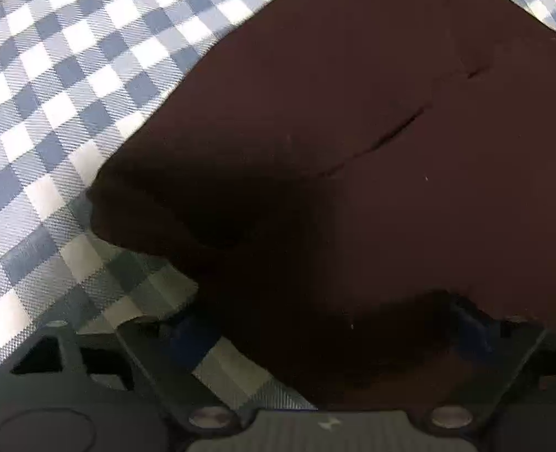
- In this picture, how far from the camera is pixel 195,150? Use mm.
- roughly 166 mm
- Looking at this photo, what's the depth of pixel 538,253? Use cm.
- roughly 19.3 cm
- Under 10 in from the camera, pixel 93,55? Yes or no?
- yes
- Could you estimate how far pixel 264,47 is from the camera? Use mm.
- roughly 179 mm
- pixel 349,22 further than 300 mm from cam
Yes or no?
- no
